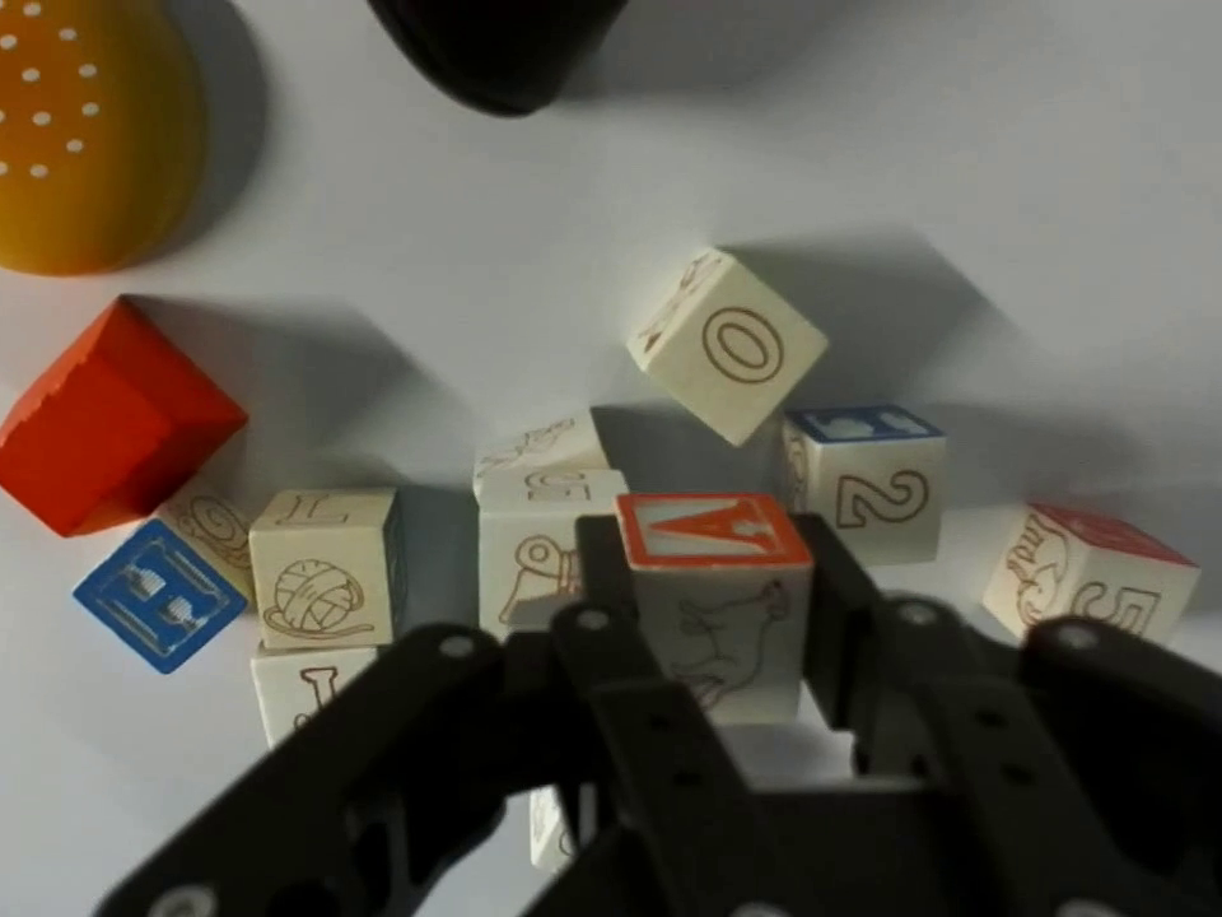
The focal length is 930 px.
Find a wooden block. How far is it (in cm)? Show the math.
Location: (119, 422)
Edge pixels: (33, 513), (184, 356)
Size in the image = √((184 - 33)² + (513 - 356)²) = 218 px
Actual size ≈ 4.8 cm
Distance = focal length × actual size / size in the image = 930 × 4.8 / 218 = 20.5 cm
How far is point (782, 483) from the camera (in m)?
0.24
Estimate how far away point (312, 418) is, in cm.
23.3
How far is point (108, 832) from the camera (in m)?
0.27
